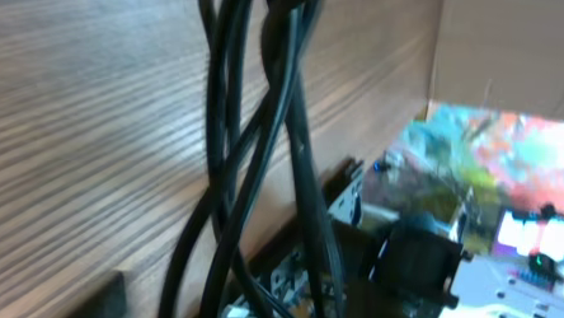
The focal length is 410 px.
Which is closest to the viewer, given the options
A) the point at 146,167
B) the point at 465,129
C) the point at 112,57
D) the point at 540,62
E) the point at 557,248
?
the point at 112,57

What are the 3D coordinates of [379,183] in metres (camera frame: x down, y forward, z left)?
(0.158, 2.750, -0.620)

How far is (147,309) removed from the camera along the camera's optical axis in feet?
0.987

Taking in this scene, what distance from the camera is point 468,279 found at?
0.388 m

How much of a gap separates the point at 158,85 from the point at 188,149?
5.7cm

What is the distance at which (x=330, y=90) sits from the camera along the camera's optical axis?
46.7 cm

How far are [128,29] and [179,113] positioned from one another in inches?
2.72

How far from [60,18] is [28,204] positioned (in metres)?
0.094

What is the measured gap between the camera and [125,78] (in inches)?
8.96

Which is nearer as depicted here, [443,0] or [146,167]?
[146,167]

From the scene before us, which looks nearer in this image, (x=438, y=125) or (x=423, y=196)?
(x=438, y=125)

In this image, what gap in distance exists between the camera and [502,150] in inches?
91.04

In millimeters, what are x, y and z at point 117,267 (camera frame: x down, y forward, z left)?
(71, 263, 108)

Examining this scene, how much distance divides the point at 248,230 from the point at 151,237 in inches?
4.94

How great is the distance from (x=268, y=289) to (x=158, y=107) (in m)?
0.227

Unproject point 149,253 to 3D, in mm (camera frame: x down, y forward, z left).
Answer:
(67, 286, 94)

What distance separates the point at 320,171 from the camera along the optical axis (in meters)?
0.503

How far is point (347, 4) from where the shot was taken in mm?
447

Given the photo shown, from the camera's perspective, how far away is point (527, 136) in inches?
87.46

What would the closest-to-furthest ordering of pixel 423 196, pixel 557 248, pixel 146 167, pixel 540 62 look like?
pixel 146 167 → pixel 540 62 → pixel 557 248 → pixel 423 196

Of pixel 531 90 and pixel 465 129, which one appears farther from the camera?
pixel 465 129

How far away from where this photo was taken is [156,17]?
0.235m

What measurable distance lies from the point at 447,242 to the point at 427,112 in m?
0.546
